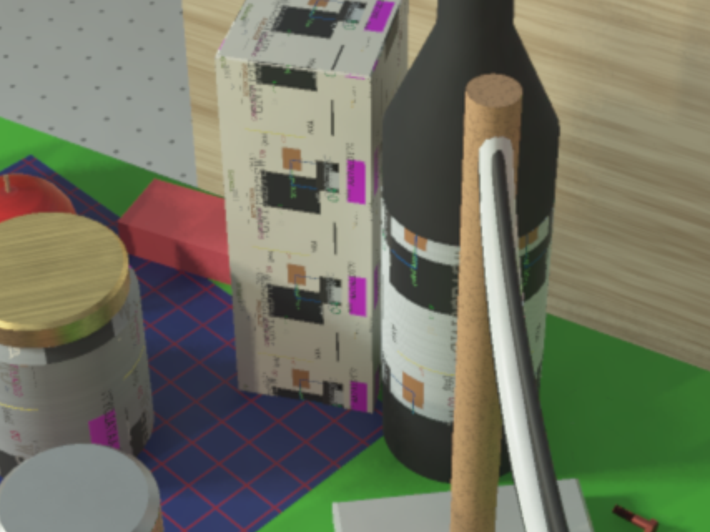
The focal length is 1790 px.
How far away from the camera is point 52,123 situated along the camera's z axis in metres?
2.55

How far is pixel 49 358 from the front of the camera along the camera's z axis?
79.7 centimetres

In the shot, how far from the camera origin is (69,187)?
103.2 cm

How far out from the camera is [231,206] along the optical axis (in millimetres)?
827

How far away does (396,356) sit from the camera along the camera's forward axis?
2.714 feet

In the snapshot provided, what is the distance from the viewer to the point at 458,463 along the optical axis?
761 millimetres

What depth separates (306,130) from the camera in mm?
787

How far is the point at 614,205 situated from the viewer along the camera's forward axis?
1279mm

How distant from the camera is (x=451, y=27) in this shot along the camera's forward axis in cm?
71.8
